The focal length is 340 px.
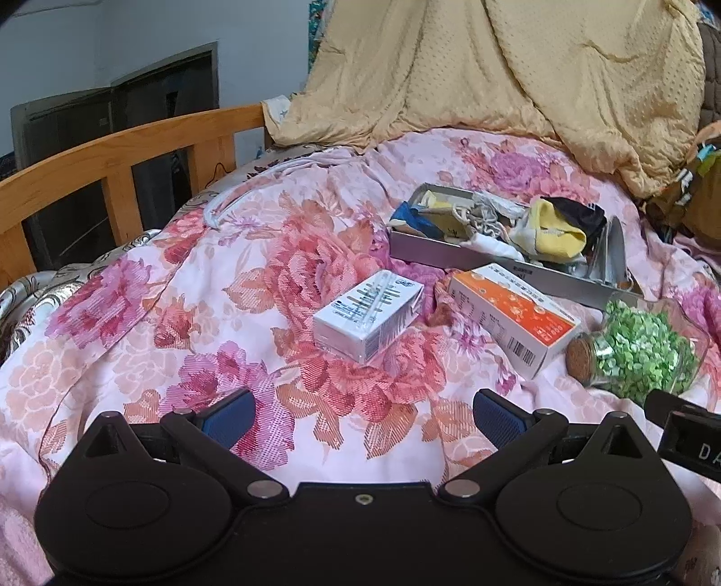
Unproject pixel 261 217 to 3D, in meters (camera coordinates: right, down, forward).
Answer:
(-0.108, -0.098, 0.330)

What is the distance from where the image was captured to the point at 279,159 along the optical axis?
0.62 meters

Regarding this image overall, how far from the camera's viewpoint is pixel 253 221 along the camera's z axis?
0.32m

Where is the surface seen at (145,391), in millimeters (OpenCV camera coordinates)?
(-149, 55, 191)

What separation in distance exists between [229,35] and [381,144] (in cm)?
112.4

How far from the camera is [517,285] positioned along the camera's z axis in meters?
0.34

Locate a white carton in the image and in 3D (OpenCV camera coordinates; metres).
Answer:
[367,318], at (0.003, 0.006, 0.288)

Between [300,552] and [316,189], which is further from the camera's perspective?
[316,189]

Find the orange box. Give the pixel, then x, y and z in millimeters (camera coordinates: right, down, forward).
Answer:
(513, 320), at (136, 9, 288)

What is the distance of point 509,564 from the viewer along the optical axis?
39 millimetres

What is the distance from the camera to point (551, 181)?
1.981 feet

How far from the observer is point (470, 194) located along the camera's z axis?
0.59 m

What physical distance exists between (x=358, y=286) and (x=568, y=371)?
0.750 feet

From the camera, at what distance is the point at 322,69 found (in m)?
0.90

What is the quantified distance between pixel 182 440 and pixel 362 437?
0.15 m

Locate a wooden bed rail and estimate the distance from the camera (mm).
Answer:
(112, 158), 331 mm

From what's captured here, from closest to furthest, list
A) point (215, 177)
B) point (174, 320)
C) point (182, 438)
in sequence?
point (182, 438), point (174, 320), point (215, 177)

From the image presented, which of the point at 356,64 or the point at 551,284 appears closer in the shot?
the point at 551,284

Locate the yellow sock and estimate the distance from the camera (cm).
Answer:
(556, 229), 36.7 cm

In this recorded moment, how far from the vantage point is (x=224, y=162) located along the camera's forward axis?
22.86 inches

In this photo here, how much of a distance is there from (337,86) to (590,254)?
872 millimetres
